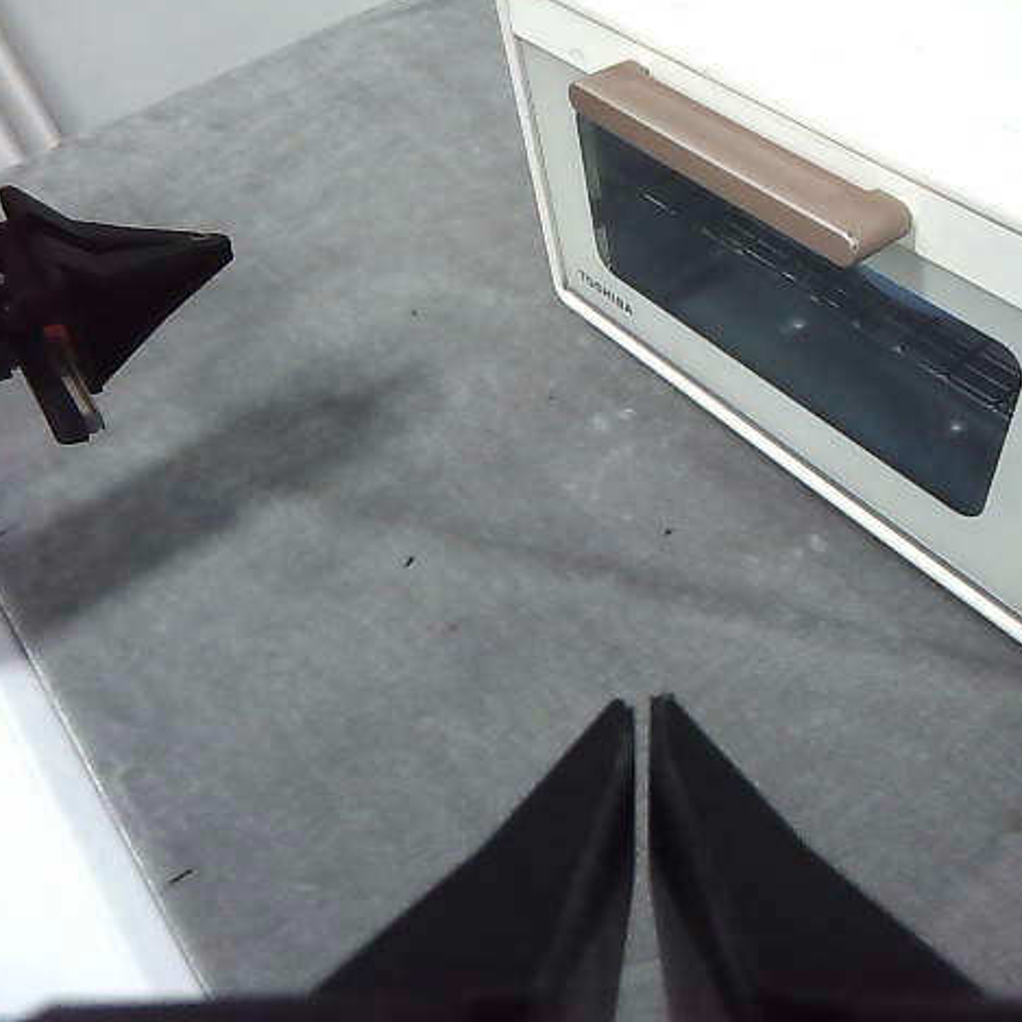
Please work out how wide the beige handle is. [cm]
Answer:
2.3 cm
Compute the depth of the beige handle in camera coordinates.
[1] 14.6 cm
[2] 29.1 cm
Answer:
2
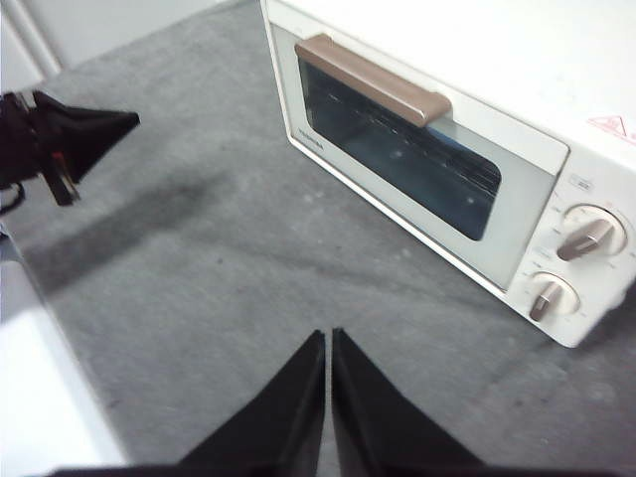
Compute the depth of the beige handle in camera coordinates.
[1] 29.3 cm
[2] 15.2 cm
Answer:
1
